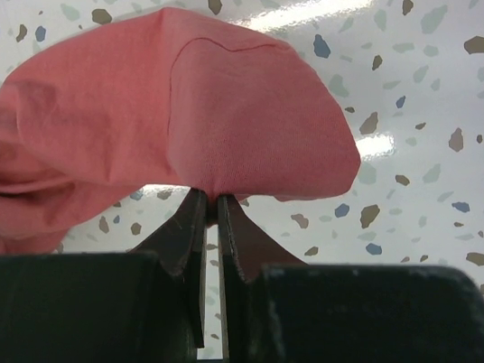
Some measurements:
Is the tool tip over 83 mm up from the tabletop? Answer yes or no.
Yes.
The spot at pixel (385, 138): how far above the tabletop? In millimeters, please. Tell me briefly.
The spot at pixel (385, 138) is 0 mm above the tabletop.
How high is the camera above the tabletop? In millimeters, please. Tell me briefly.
The lens's height over the tabletop is 338 mm.
